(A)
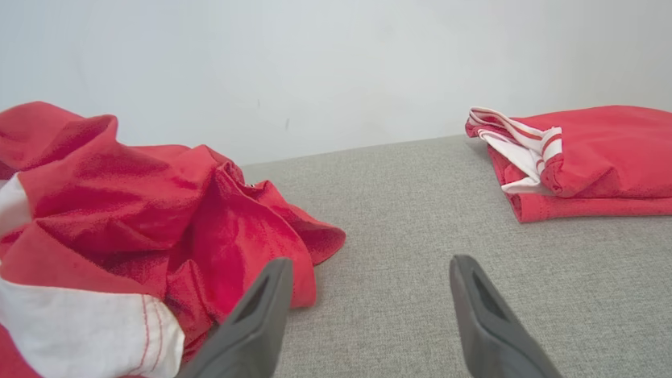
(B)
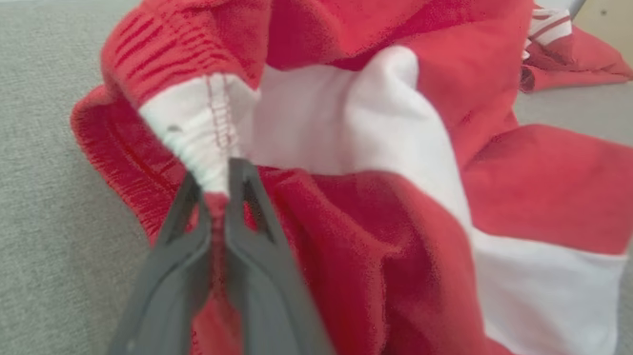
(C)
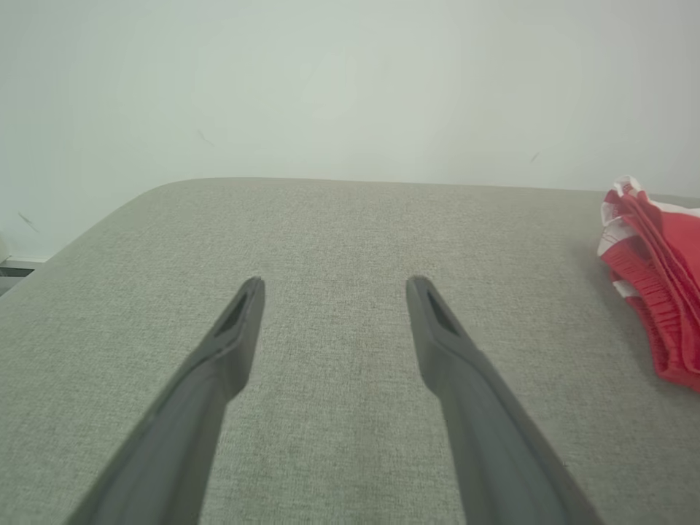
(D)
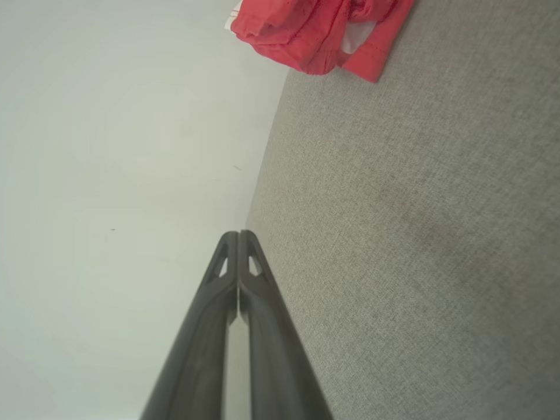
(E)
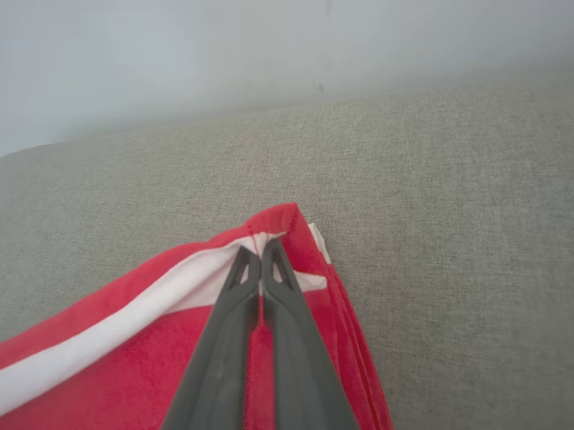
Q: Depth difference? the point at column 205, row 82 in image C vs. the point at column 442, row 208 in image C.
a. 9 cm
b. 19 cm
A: b
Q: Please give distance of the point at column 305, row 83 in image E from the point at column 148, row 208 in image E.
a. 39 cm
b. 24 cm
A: b
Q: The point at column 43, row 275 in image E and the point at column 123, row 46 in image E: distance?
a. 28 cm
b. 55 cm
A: a
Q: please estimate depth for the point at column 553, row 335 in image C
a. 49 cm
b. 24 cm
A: b
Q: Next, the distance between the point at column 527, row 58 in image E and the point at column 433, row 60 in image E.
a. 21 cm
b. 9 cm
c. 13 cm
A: b
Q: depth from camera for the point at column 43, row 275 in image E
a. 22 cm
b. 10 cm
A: a
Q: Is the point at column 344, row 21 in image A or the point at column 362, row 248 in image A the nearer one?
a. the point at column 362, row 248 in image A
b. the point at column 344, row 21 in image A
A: a
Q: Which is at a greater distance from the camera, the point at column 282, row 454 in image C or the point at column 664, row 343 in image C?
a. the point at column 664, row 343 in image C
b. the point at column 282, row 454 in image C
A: a
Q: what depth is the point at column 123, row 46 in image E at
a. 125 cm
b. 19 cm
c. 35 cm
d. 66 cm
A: c
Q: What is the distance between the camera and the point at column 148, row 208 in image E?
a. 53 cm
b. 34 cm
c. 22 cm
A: c
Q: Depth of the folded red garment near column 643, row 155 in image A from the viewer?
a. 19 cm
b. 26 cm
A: b
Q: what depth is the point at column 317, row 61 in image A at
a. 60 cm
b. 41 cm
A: a
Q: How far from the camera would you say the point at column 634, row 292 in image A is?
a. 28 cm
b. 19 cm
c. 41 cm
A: b
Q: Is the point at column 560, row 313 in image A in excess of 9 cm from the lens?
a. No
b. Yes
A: b
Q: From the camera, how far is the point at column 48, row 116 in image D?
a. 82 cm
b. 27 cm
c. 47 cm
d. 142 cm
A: c
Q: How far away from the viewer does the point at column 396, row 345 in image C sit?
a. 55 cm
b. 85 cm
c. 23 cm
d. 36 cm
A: c
